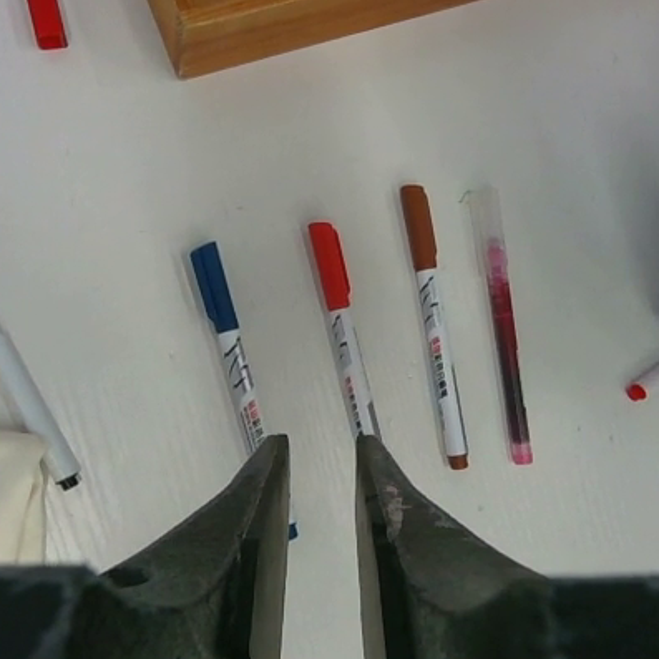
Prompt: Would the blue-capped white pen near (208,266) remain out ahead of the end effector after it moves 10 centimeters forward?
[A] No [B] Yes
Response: [B] Yes

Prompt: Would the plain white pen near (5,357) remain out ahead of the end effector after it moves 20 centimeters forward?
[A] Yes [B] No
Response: [B] No

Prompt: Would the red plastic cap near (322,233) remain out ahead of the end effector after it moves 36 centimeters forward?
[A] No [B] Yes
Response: [A] No

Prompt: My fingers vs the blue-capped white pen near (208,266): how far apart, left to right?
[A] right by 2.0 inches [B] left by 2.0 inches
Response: [B] left by 2.0 inches

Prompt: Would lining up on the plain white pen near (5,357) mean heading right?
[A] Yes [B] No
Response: [B] No

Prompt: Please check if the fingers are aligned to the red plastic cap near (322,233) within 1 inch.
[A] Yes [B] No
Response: [B] No

